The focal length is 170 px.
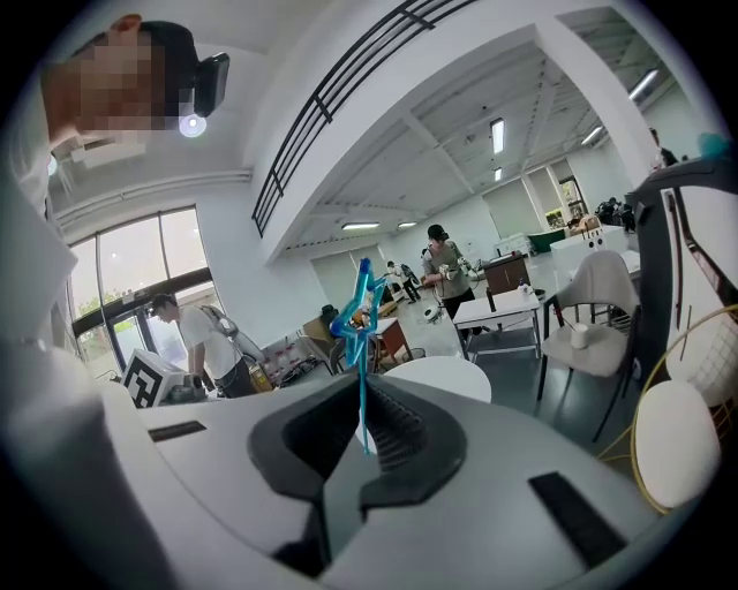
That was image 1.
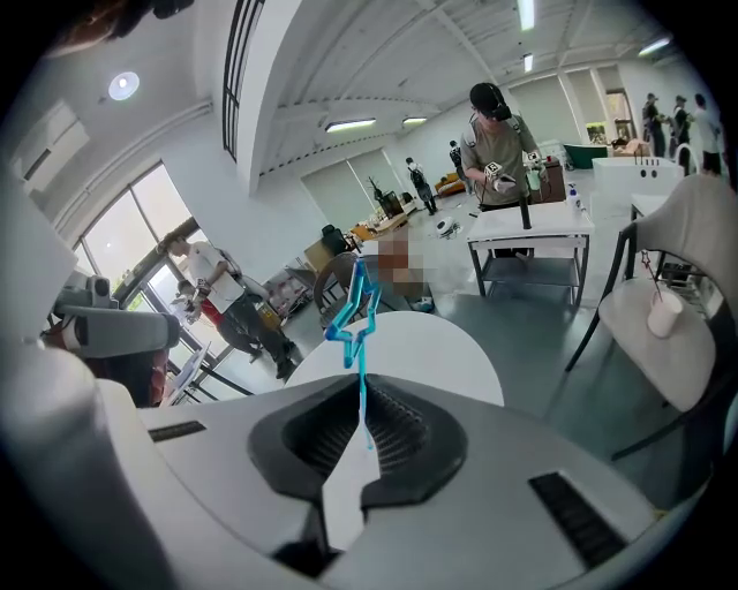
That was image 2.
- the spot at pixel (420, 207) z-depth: 17.6 ft.
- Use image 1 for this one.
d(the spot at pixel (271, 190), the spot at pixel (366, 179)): 6.3 ft.
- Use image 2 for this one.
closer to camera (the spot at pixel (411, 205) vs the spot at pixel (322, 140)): The spot at pixel (322, 140).
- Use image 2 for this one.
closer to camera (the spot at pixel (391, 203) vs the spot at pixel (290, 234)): The spot at pixel (290, 234).
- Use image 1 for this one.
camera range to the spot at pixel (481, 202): 14.7 ft.
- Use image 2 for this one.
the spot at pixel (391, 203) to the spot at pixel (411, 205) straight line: 3.6 ft.
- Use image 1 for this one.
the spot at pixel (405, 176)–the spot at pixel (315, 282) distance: 11.1 ft.
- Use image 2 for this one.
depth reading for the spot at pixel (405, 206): 16.9 ft.
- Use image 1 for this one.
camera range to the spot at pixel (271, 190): 9.6 ft.
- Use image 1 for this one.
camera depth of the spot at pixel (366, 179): 8.6 ft.
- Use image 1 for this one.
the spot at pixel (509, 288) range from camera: 9.1 ft.
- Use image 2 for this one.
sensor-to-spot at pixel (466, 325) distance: 3.6 ft.
